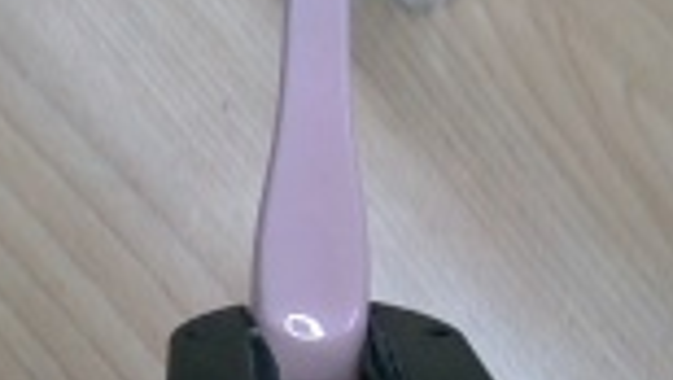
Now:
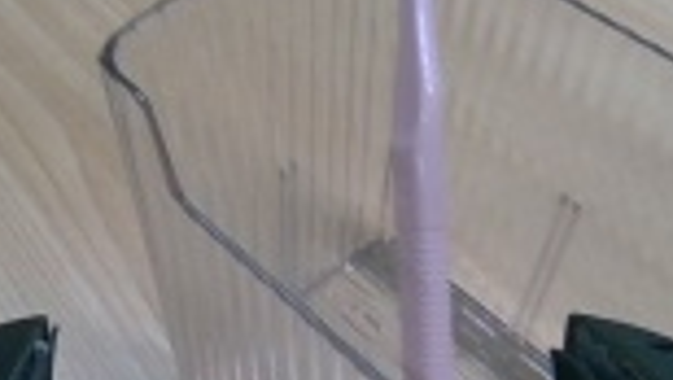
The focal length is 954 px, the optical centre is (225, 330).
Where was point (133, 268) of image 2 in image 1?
out of view
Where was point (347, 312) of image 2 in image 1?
out of view
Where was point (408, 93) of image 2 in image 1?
out of view
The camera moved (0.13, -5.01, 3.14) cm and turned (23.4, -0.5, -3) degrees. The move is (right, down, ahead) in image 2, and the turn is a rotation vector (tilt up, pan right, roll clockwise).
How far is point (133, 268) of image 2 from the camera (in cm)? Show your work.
Match in image 1: out of view, so can't triangulate
Estimated depth ≈ 27.2 cm
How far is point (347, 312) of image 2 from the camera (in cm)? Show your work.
Match in image 1: out of view, so can't triangulate
Estimated depth ≈ 25.8 cm
